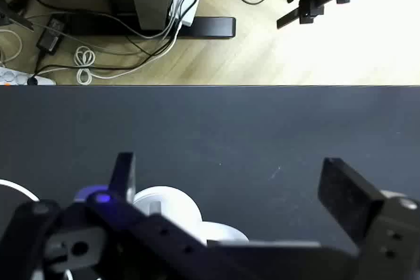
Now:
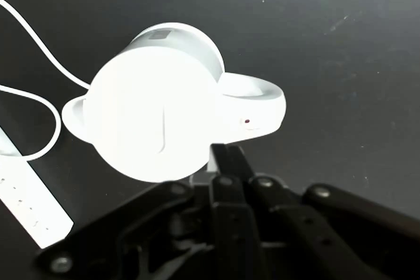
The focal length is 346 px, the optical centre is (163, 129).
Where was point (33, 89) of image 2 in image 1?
hidden
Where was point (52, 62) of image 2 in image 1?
hidden
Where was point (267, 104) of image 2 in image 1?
hidden
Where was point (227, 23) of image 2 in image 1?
[196, 182]
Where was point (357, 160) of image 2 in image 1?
hidden
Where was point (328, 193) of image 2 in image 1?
on the gripper
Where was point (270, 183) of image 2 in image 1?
on the gripper
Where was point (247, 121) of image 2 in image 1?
hidden
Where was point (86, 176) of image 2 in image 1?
out of view
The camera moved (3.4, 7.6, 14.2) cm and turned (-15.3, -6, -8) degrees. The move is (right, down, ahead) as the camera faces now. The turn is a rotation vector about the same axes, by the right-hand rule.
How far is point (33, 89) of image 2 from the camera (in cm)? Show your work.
In image 1: hidden, so can't triangulate
Estimated depth ≈ 49.3 cm
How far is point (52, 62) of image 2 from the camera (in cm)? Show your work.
In image 1: hidden, so can't triangulate
Estimated depth ≈ 47.6 cm
